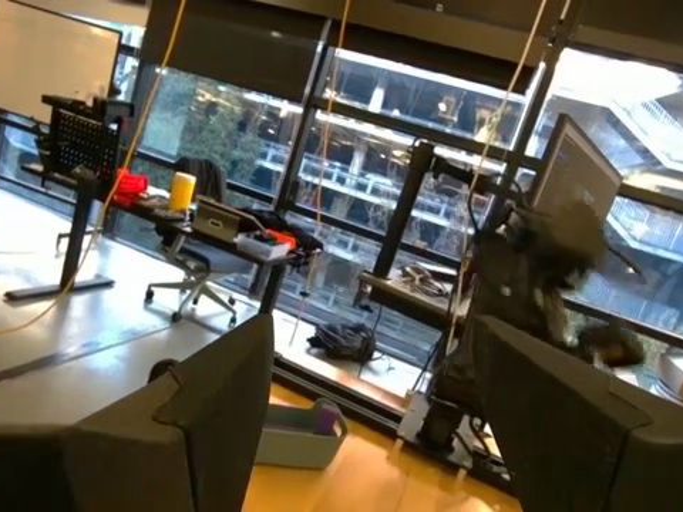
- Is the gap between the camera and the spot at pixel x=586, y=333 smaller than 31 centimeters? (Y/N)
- N
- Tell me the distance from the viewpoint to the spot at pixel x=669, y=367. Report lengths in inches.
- It's 116.3 inches away.
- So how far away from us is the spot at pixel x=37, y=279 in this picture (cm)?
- The spot at pixel x=37, y=279 sits about 289.7 centimeters away.
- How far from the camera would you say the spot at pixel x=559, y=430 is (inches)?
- Roughly 2.8 inches from the viewpoint.
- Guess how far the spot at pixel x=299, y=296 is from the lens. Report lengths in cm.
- That's 360.3 centimeters.
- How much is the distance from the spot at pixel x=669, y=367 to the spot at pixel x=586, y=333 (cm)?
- About 315.5 centimeters.
